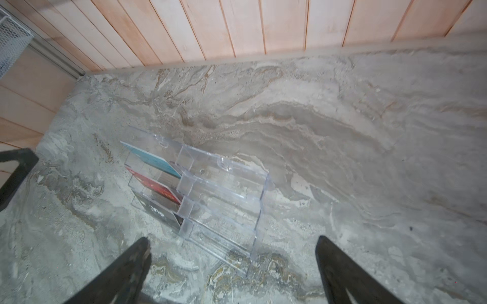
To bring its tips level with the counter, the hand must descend 143 millimetres.
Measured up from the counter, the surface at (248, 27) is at 34 millimetres.
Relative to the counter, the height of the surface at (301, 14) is 41 millimetres.
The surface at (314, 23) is 23 millimetres above the counter.
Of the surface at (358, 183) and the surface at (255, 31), the surface at (255, 31) is higher.
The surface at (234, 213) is 0 millimetres above the counter.
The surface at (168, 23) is 66 millimetres above the counter.
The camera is 245 millimetres above the counter.
